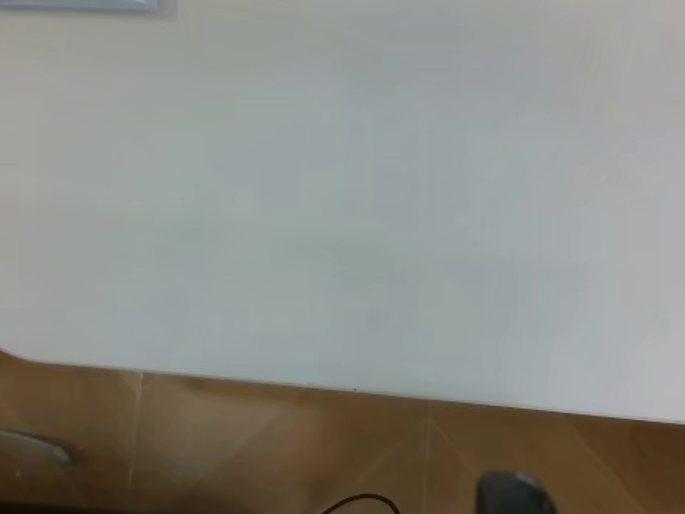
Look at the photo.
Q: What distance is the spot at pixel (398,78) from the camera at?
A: 17 inches
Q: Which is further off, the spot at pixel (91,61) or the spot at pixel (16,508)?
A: The spot at pixel (16,508)
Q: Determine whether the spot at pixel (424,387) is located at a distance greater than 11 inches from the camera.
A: Yes
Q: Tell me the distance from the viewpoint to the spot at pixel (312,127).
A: 17 inches
